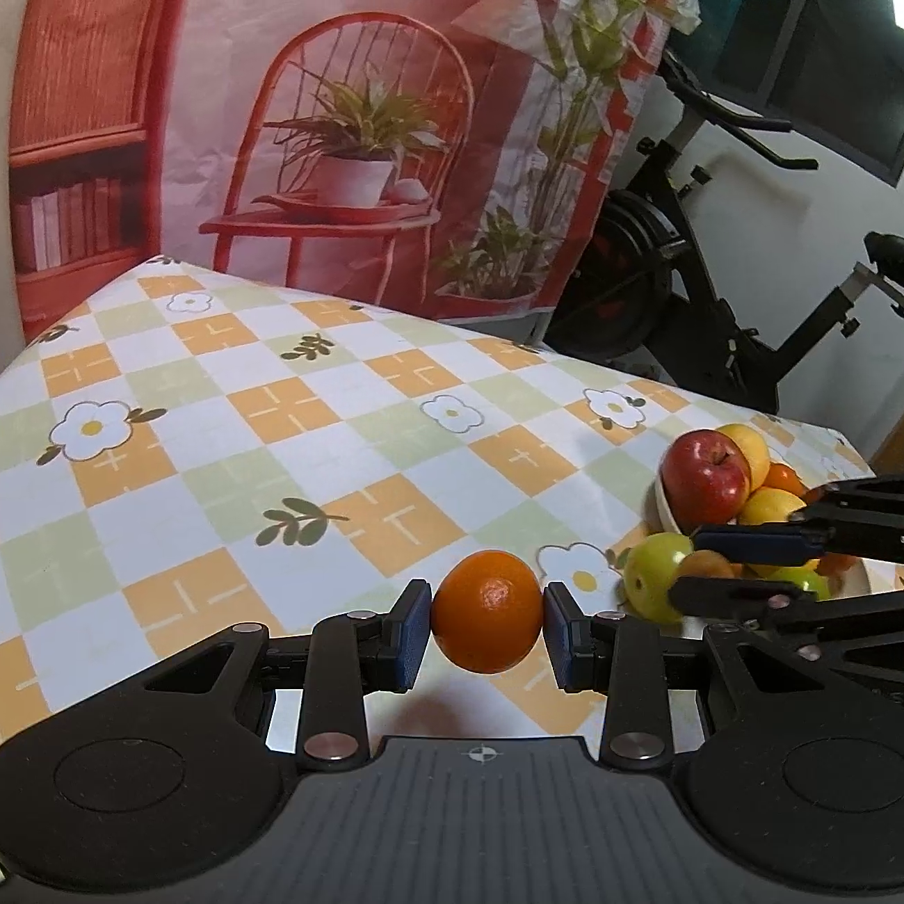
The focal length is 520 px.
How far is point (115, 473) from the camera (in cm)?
22.4
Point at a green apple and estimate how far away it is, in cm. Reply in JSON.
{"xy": [651, 566], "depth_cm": 24.5}
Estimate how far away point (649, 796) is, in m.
0.050
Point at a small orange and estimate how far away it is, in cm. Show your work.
Location: (488, 613)
Edge pixels: (487, 550), (487, 673)
Size in the image = 673 - 550 = 123 px
True size ≈ 3.7 cm
Depth = focal length * true size / size in the image = 520 * 3.7 / 123 = 15.6 cm
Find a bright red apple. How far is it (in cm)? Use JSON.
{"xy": [704, 472], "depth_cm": 28.9}
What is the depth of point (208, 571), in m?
0.207
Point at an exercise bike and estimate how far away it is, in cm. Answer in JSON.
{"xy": [619, 302], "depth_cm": 132.2}
